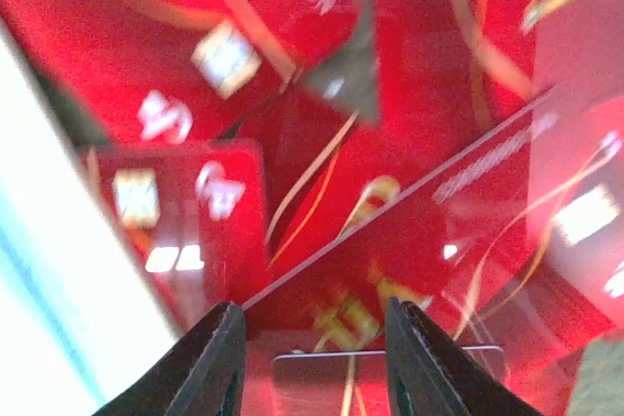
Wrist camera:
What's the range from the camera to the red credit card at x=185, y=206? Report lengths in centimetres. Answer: Maybe 9.1 cm.
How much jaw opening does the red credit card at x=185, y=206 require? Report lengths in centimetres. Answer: About 3.3 cm, judging by the image.
